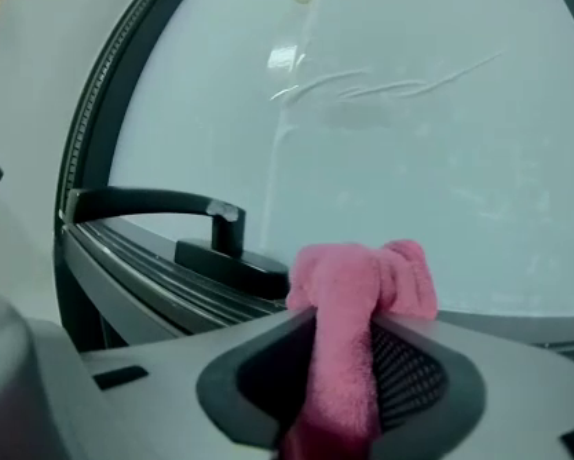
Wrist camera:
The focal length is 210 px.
> How far is the spot at pixel <424, 338> from where the picture was taken? Reply in plain English.
About 2.5 inches from the camera.
> How far is the spot at pixel <388, 150> from where the picture was taken? Reply in plain English.
About 5.9 inches from the camera.
> How far is the spot at pixel <388, 50> from where the picture was taken? Reply in plain English.
About 5.7 inches from the camera.
> How far is the spot at pixel <398, 190> from where the picture was taken? Reply in plain English.
About 5.8 inches from the camera.
> How far is the spot at pixel <313, 230> from where the picture was taken? Reply in plain English.
About 7.1 inches from the camera.
> How far is the spot at pixel <178, 95> from where the picture was taken? Reply in plain English.
About 10.7 inches from the camera.
> depth from camera for the spot at pixel <406, 51>
Reply in plain English.
I'd say 5.3 inches.
> Measure how far the spot at pixel <398, 190> and the spot at pixel <388, 150> are from each other. Reply in plain English.
That's roughly 1.4 inches.
